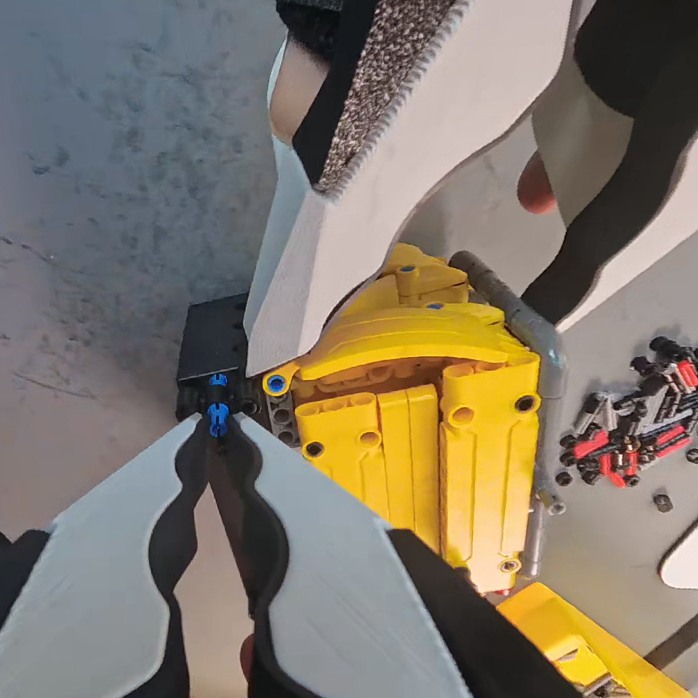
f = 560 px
[INFO] the point at [21, 346] or the point at [65, 695] farther away: the point at [21, 346]
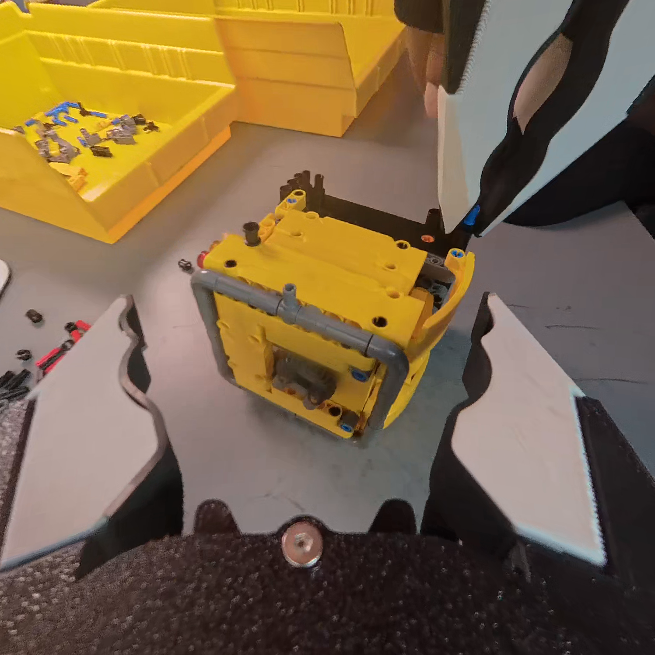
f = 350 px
[INFO] the point at [417, 49] or the point at [288, 546] farther away: the point at [417, 49]
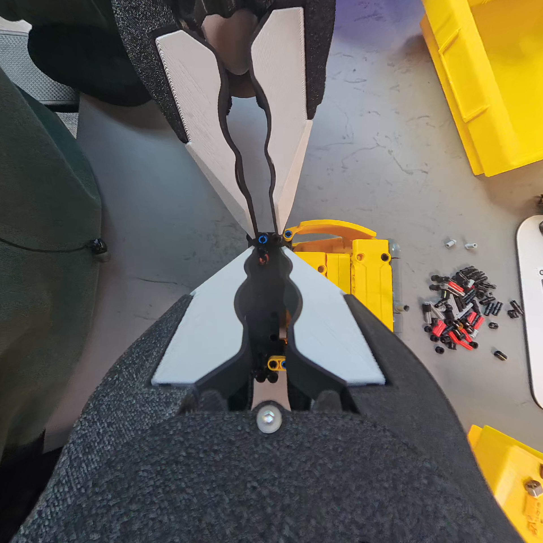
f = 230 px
[INFO] the point at [349, 197] or the point at [82, 347] farther away: the point at [349, 197]
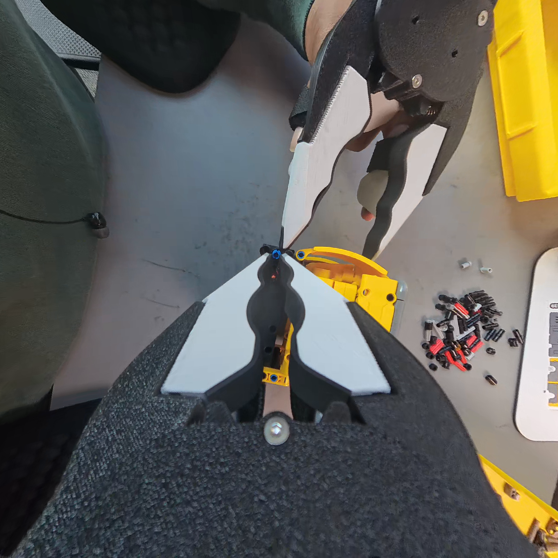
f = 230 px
[INFO] the point at [311, 372] or the point at [185, 251] farther away: the point at [185, 251]
